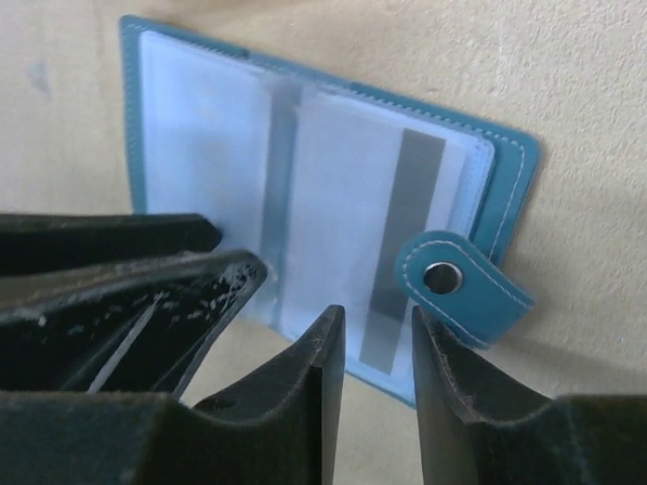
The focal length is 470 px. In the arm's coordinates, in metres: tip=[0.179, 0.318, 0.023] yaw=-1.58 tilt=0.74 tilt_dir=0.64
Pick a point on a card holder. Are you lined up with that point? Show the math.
Card holder: at (328, 170)
Spot straight below the gripper: (396, 301)
Offset right in the picture: about -0.024 m
Offset up in the picture: about 0.043 m
Picture right, in the arm's axes = (cos(yaw), sin(yaw)) = (cos(-1.58), sin(-1.58)) = (-0.009, -1.000)
Picture up, in the arm's axes = (-sin(yaw), cos(yaw)) = (1.000, -0.009)
Move = offset right * picture right + offset up * picture up = -0.024 * (-0.009, -1.000) + 0.043 * (1.000, -0.009) = (0.043, 0.024) m
Goal = tip + move = (0.179, 0.318) + (0.043, 0.024) = (0.222, 0.342) m
Length of the move = sqrt(0.043^2 + 0.024^2) = 0.049 m
Lined up (within 0.02 m)? 0.049 >= 0.02, so no
